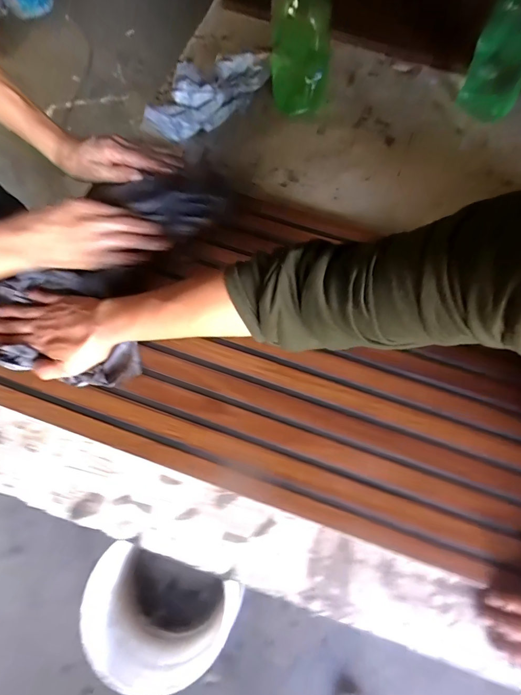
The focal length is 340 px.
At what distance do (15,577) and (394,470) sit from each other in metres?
1.28

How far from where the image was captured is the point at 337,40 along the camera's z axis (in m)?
0.59

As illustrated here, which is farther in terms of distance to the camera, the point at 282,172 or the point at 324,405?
the point at 282,172

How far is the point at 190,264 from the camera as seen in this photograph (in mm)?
451

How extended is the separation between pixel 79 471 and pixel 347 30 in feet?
2.70

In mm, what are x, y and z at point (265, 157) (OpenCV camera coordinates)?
(8, -305, 529)

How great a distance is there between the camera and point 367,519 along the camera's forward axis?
1.181ft

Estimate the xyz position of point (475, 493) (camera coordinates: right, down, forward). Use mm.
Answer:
(232, 155, 369)

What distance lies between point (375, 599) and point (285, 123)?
66.4cm

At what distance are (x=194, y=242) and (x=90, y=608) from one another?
0.83 m

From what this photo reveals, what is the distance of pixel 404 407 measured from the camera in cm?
39.4

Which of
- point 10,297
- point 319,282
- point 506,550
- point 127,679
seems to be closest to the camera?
point 319,282

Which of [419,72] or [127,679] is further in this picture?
[127,679]

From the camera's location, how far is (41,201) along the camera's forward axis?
1.59 metres

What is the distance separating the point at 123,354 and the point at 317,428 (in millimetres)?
242

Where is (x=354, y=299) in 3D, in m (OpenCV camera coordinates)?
(0.067, -0.035, 0.237)

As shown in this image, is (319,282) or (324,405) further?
(324,405)

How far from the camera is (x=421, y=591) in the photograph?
36.0cm

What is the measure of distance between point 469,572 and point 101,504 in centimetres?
38.8

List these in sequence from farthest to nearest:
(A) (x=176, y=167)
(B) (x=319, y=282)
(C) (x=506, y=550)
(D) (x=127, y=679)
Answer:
1. (D) (x=127, y=679)
2. (A) (x=176, y=167)
3. (C) (x=506, y=550)
4. (B) (x=319, y=282)

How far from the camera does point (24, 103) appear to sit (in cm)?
45.0

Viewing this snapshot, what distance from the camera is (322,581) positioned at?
36.4 centimetres

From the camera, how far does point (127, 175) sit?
1.574 feet
